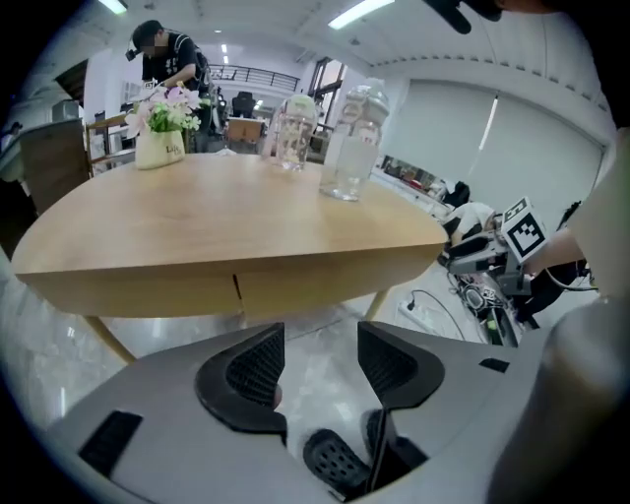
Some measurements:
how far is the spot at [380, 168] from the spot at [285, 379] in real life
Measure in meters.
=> 3.470
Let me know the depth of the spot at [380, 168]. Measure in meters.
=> 2.758
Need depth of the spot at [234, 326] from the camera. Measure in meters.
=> 0.422
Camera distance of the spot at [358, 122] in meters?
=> 0.162
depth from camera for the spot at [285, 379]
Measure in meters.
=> 0.349
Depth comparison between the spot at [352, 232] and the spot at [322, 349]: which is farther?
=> spot at [322, 349]
